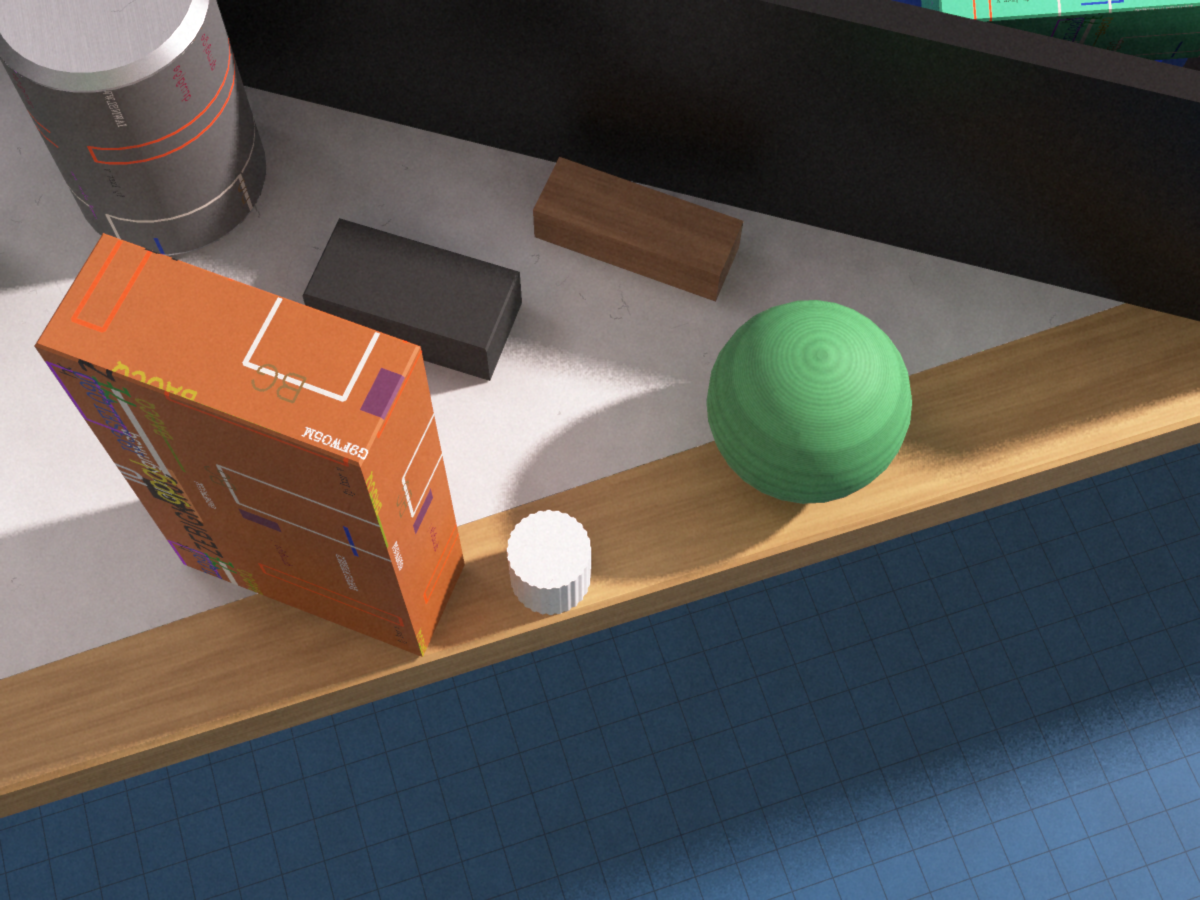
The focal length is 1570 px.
In camera coordinates, the spot at pixel (754, 185) has a depth of 59.8 centimeters.
The block near (637, 228) is at a depth of 58.7 centimeters.
The distance between the camera and the box near (418, 295) comes out to 56.9 centimeters.
Of the spot at pixel (170, 244) and the ball near (809, 401), the one sitting further away is the spot at pixel (170, 244).
Measured from the camera, the spot at pixel (830, 296) is 59.8 centimeters away.
